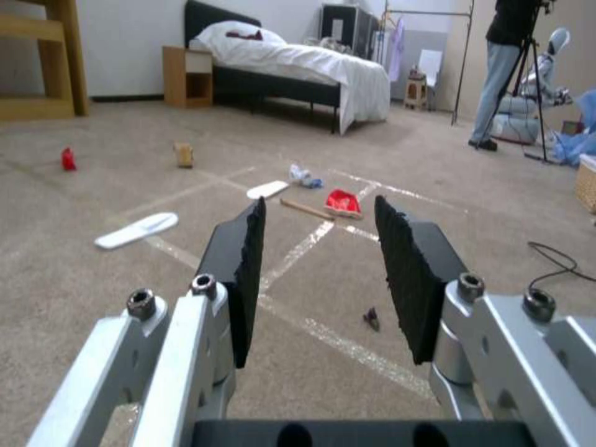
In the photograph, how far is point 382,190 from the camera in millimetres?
1647

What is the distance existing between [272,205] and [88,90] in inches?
95.48

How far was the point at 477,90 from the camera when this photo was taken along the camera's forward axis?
5.259 m

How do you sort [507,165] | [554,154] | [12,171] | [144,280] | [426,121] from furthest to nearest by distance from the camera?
1. [426,121]
2. [554,154]
3. [507,165]
4. [12,171]
5. [144,280]

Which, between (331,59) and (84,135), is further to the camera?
(331,59)

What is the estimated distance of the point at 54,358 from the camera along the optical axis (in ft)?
1.939

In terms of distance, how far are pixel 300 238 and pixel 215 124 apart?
5.994 feet

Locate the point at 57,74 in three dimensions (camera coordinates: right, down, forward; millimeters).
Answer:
(-1775, -812, 2193)

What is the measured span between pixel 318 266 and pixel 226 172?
33.41 inches

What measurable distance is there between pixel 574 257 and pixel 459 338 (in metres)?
1.582

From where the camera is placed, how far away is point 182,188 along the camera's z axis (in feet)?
4.501

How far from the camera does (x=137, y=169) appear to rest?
1502 millimetres

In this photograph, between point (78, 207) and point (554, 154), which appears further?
point (554, 154)

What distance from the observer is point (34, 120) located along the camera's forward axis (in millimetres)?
2039

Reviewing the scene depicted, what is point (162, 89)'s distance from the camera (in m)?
3.341

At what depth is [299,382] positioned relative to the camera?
610mm

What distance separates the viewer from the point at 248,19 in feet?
14.029

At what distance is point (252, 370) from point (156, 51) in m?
3.365

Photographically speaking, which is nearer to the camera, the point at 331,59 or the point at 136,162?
the point at 136,162

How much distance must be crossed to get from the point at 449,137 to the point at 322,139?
1.841m

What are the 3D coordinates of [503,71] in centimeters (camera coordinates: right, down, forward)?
(199.8, -111.8, 295.4)

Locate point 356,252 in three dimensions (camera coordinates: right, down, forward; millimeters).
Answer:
(197, 79, 1058)

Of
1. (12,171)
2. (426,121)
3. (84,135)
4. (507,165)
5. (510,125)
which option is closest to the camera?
(12,171)
